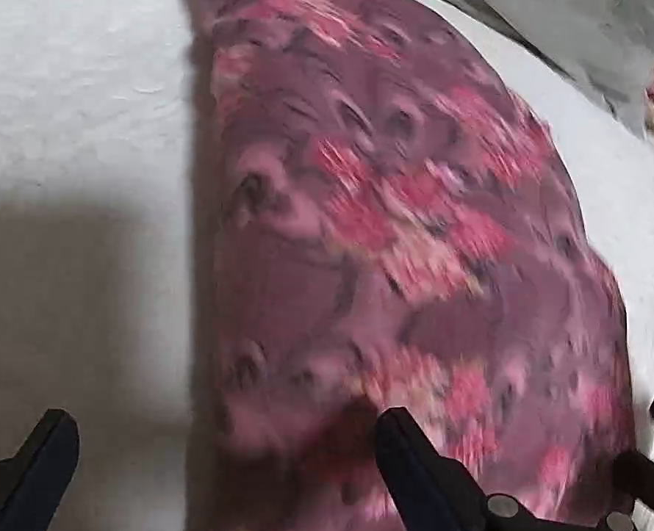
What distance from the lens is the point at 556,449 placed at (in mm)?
163

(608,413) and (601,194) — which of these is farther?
(601,194)

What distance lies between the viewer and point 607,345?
20.6 cm

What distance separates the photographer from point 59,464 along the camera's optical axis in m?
0.08

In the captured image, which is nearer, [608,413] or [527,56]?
[608,413]

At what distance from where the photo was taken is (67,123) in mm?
166

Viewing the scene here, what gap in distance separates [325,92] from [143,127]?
82 mm

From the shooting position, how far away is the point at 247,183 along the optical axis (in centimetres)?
14.0

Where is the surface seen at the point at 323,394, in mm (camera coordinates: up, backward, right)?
(-36, -125, 0)

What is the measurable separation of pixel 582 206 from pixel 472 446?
248 millimetres

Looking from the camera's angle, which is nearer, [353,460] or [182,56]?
[353,460]

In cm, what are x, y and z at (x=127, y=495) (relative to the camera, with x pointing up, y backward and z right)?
(-7.9, -12.9, -6.5)

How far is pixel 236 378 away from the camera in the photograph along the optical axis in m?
0.12

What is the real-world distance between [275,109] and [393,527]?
144 millimetres

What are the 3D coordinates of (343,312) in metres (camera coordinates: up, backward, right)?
(-0.014, -0.136, 0.005)

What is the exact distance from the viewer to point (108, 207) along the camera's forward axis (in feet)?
0.52

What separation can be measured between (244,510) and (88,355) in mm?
74

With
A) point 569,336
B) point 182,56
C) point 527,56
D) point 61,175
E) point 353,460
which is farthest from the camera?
point 527,56

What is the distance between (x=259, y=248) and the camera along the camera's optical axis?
5.24 inches

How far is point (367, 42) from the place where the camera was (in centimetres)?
19.5

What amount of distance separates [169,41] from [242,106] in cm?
10.8

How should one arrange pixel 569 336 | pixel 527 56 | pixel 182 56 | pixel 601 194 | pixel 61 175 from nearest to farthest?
pixel 61 175 < pixel 569 336 < pixel 182 56 < pixel 601 194 < pixel 527 56

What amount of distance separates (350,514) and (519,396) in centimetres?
7.8
